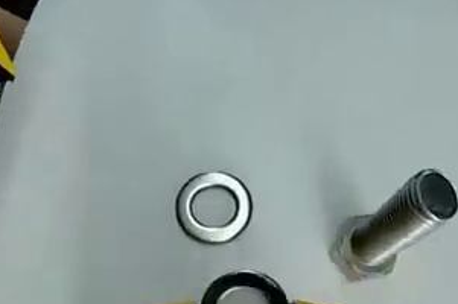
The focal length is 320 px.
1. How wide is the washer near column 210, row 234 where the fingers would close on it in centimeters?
approx. 3.6 centimetres
